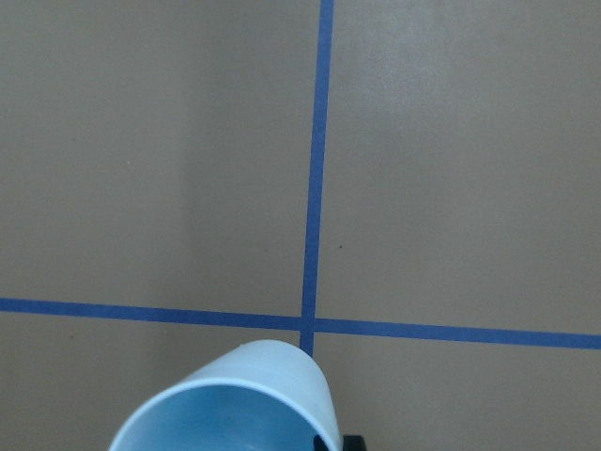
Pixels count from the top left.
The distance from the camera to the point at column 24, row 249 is 0.329 meters.
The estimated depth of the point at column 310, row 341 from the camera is 0.312 meters.
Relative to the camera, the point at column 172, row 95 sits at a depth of 0.326 meters.
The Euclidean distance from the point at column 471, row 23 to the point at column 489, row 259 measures 0.170 meters.
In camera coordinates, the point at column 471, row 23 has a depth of 0.313 meters.
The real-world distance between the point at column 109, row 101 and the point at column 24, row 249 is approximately 0.130 meters.
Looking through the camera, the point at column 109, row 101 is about 0.329 meters away.
